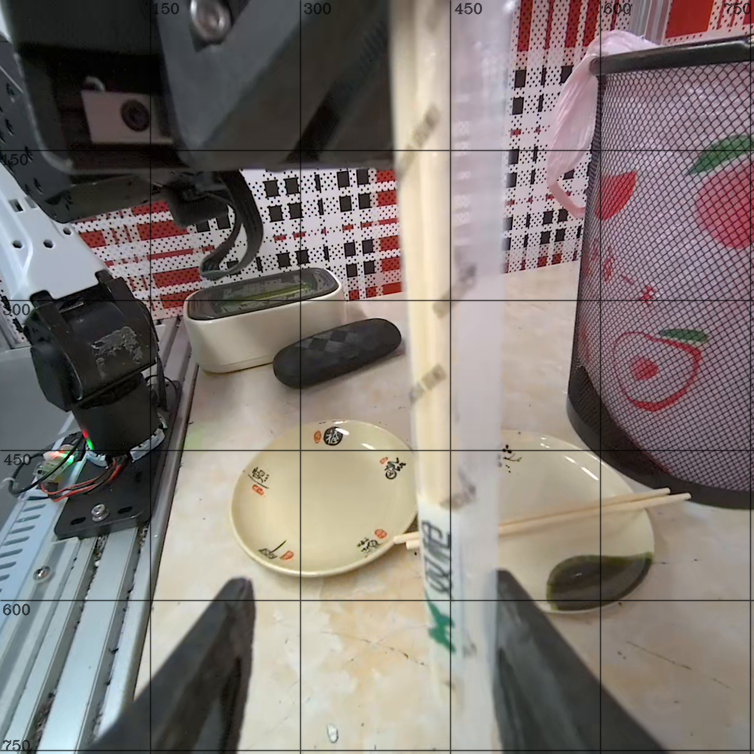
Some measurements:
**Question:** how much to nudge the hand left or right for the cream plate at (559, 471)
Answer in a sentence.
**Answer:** It comes to 158 mm to the right.

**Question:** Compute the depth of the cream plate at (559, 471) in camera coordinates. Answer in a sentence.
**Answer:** The depth is 345 mm.

